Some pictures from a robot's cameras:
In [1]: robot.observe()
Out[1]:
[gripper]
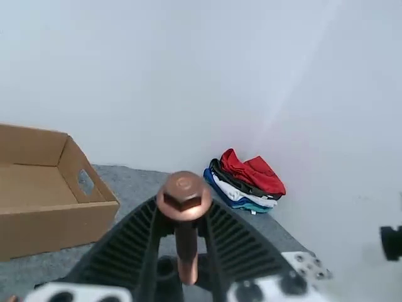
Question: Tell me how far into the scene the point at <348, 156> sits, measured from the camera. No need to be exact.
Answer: About 65 centimeters.

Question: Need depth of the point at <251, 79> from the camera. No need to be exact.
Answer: About 70 centimeters.

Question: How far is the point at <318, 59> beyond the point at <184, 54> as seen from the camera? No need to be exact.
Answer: About 16 centimeters.

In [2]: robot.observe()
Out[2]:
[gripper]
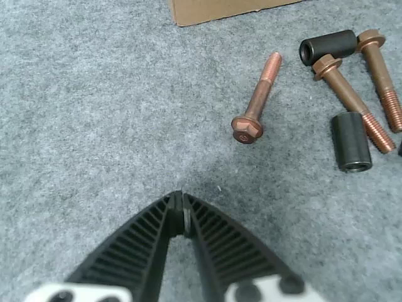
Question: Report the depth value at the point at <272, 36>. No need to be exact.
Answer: About 16 centimeters.

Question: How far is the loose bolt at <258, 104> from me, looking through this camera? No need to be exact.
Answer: About 15 centimeters.

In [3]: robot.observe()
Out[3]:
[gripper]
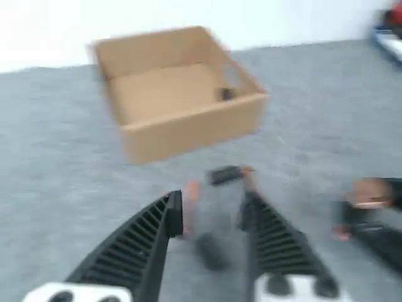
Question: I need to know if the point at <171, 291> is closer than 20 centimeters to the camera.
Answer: No.

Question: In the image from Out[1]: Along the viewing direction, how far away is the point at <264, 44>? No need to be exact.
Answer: About 66 centimeters.

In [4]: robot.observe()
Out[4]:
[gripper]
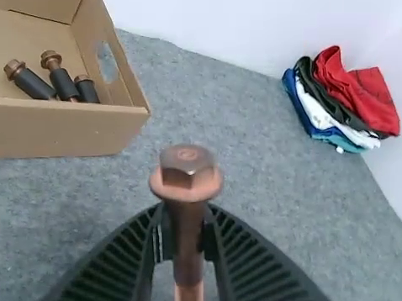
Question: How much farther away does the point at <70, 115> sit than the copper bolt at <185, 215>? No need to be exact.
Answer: About 14 centimeters.

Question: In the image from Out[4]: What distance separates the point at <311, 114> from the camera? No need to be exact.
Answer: About 56 centimeters.

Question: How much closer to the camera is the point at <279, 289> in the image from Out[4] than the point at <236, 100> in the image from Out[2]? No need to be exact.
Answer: 6 centimeters.

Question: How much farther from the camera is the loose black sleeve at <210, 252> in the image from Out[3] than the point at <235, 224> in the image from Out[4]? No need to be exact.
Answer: 15 centimeters.

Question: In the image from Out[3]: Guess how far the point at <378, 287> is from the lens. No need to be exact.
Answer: About 29 centimeters.

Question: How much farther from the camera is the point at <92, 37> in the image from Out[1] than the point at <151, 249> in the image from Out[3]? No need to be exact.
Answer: 37 centimeters.

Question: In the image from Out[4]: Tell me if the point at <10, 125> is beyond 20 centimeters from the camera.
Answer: Yes.

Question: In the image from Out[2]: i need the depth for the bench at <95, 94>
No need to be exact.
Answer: About 14 centimeters.

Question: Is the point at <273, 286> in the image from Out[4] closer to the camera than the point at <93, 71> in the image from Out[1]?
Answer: Yes.

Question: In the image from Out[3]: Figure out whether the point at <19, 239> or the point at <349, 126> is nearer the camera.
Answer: The point at <19, 239>.

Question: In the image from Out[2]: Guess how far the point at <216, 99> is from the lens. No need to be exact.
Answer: About 15 centimeters.

